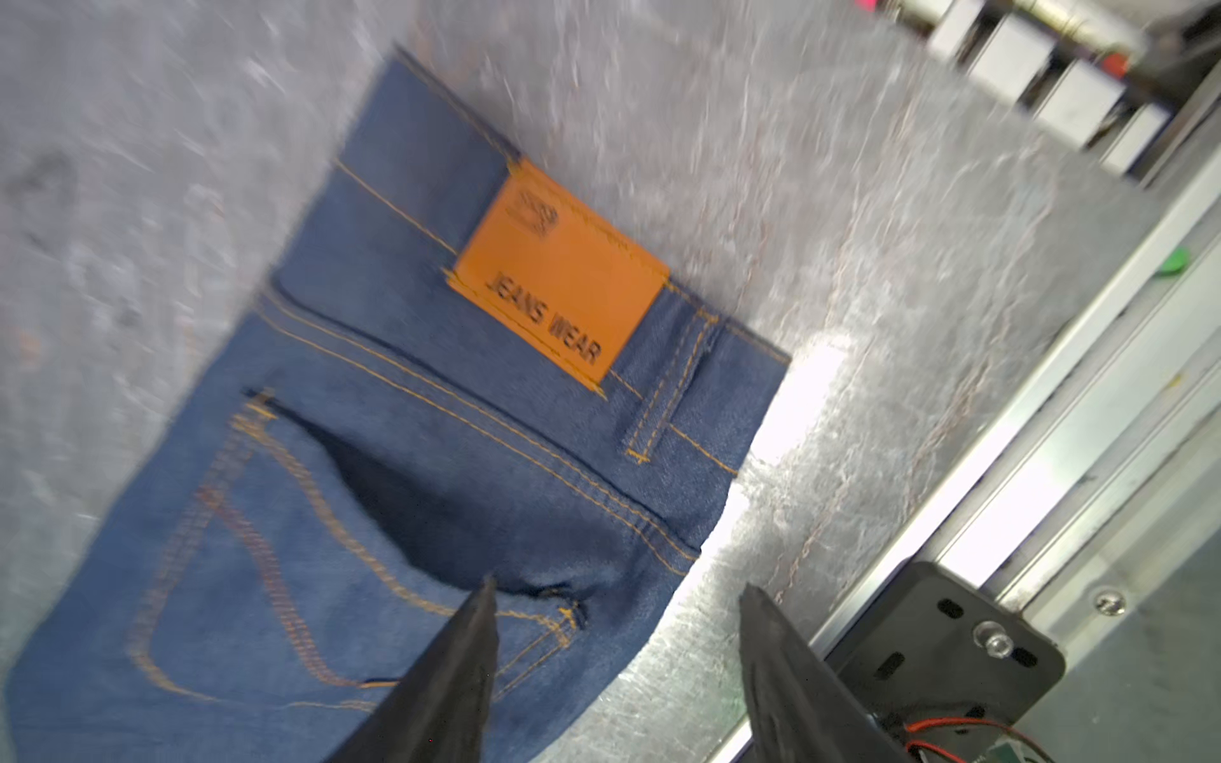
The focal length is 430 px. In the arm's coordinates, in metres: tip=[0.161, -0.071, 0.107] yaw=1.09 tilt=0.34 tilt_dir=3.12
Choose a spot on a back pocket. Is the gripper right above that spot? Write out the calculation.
Back pocket: at (369, 528)
Where the gripper would land: (641, 456)
Offset right in the image ≈ -0.126 m
Offset up in the image ≈ -0.034 m
Image right, in the arm's axes = (cos(yaw), sin(yaw)) = (cos(1.09), sin(1.09)) = (0.462, 0.887)
Image up, in the arm's axes = (-sin(yaw), cos(yaw)) = (-0.887, 0.462)
Move = offset right × image right + offset up × image up = -0.126 × (0.462, 0.887) + (-0.034) × (-0.887, 0.462) = (-0.028, -0.127) m
Target = tip + move = (0.161, -0.071) + (-0.028, -0.127) = (0.133, -0.198) m
Length of the move = √((-0.028)² + (-0.127)²) = 0.130 m
Lined up (within 0.02 m)? 0.130 ≥ 0.02, so no
